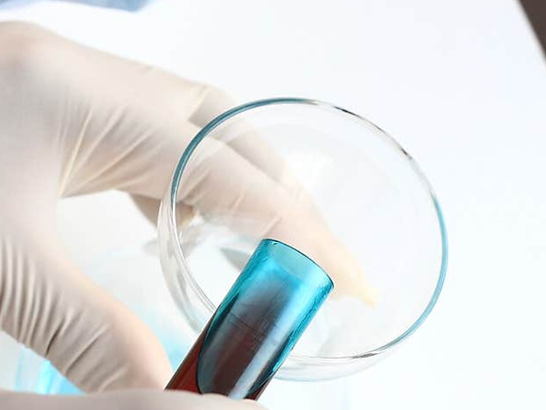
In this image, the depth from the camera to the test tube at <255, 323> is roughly 42.2 cm.
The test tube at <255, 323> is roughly 2.2 cm across.
